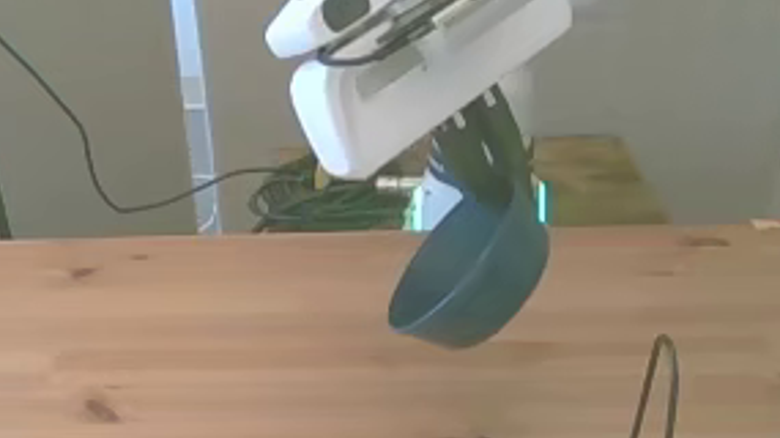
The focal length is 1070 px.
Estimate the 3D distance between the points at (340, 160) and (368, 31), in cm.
7.7
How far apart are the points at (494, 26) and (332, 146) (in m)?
0.137
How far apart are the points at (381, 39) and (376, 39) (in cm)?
0.6
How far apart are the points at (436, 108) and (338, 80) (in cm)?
7.2
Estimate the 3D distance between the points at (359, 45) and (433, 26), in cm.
6.2
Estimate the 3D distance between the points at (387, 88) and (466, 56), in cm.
6.1
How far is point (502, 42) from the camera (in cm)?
68.5
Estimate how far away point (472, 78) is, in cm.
67.7
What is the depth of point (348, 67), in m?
0.637
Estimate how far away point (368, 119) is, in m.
0.648
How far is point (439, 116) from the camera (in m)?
0.672
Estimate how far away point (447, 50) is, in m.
0.668
